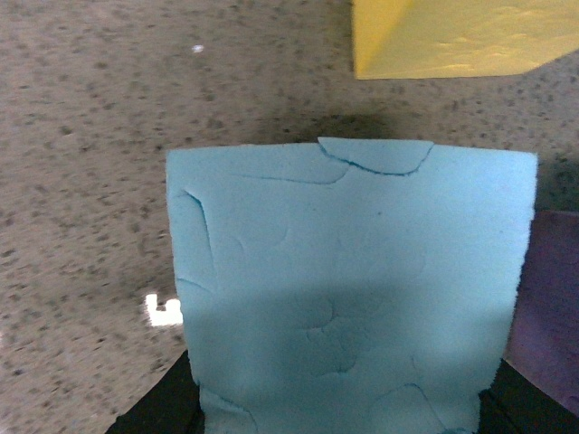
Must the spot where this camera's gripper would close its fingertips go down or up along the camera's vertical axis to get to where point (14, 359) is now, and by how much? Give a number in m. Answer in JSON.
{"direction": "down", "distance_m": 0.027}

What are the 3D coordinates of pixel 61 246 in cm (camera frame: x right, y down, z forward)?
(-7.9, 0.9, 12.3)

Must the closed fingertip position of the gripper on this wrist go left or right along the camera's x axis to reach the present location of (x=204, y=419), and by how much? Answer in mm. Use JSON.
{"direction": "left", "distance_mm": 23}

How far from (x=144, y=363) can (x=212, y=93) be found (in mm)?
97

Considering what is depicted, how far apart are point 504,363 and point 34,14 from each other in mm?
165

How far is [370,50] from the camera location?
3.82 inches

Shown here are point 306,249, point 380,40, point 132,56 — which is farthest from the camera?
point 132,56

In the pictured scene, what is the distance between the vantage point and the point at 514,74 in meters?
0.12

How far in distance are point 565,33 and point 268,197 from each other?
0.08 metres

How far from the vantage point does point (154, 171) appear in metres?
0.12

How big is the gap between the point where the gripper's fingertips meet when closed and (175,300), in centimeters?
5.4

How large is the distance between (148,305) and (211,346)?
72 mm

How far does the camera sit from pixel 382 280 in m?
0.06

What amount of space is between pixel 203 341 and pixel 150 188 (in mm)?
74

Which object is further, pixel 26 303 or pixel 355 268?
pixel 26 303

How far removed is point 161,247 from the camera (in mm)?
123

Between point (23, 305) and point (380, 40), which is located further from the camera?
point (23, 305)

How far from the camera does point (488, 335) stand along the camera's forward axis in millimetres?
64

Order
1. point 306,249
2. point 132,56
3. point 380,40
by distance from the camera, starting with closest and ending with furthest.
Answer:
point 306,249
point 380,40
point 132,56

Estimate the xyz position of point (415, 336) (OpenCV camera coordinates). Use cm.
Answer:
(2.2, 2.0, 6.3)

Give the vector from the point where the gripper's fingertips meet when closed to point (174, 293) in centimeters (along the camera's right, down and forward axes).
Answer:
(-4.8, 0.3, 2.5)

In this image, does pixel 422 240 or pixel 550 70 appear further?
pixel 550 70

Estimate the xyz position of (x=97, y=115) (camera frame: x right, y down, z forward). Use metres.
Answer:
(-0.064, -0.035, 0.119)

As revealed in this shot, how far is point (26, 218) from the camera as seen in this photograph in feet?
0.40

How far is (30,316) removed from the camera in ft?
0.41

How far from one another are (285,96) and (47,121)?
3.14 inches

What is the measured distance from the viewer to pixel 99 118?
0.390 feet
